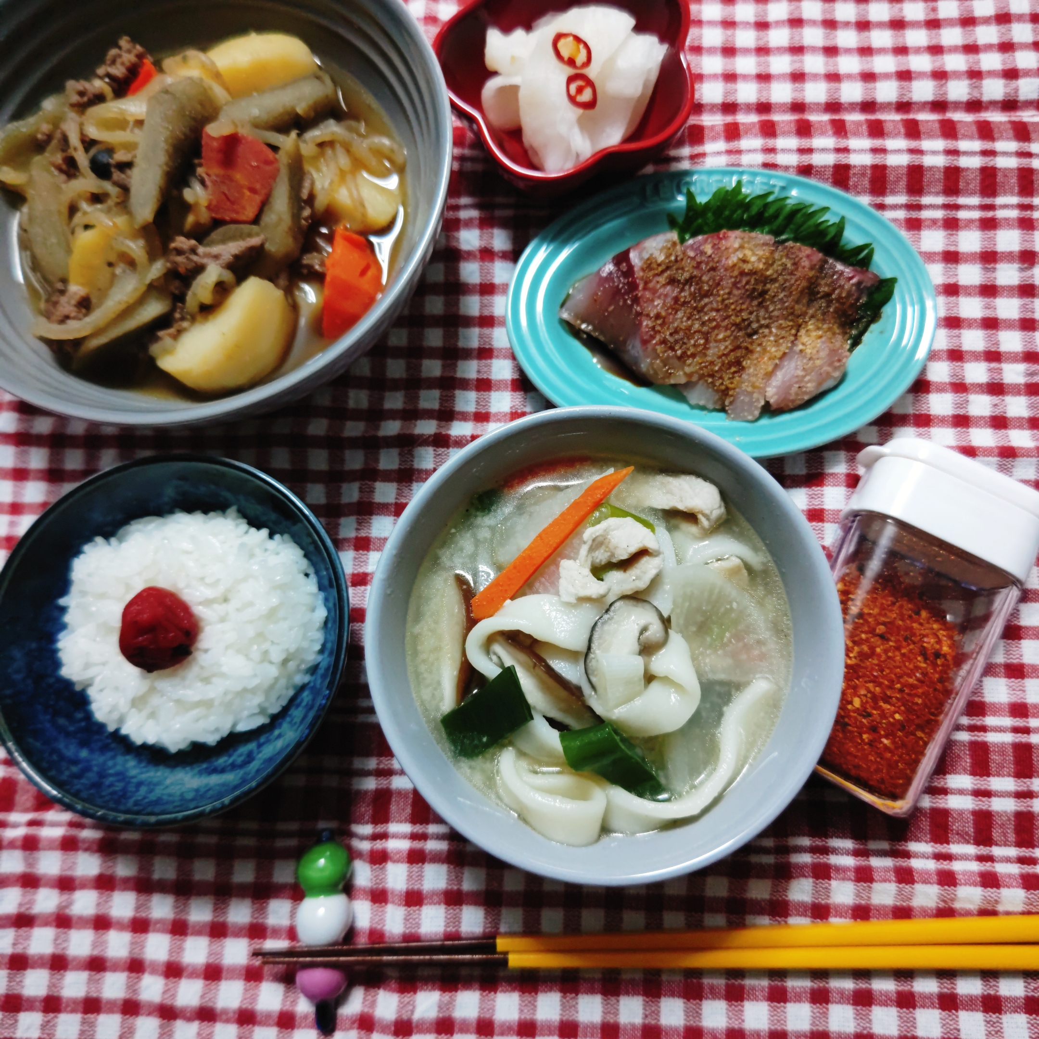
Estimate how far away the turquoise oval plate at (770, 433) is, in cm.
42.0
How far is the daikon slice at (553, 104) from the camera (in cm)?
40.1
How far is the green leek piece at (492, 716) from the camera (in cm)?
36.3
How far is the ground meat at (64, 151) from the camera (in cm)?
38.5
